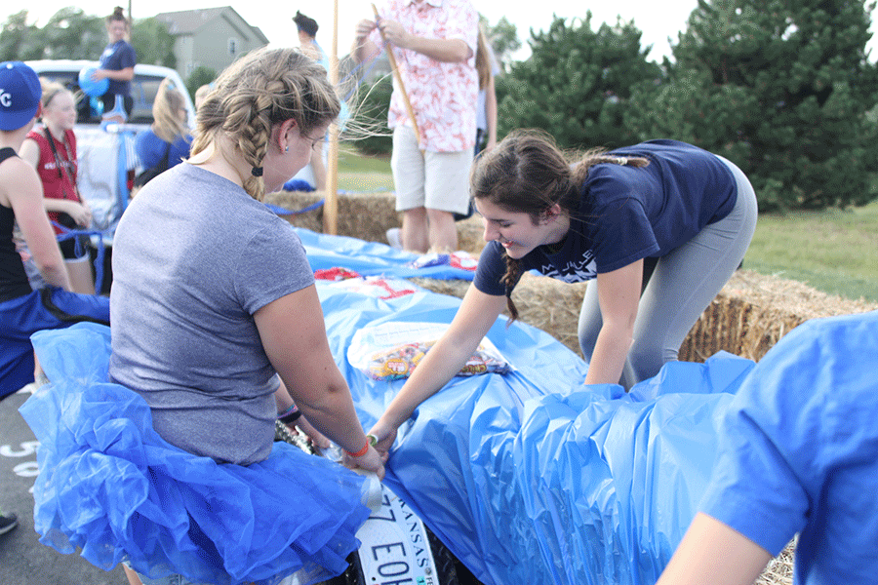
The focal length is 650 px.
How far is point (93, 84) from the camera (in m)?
6.090
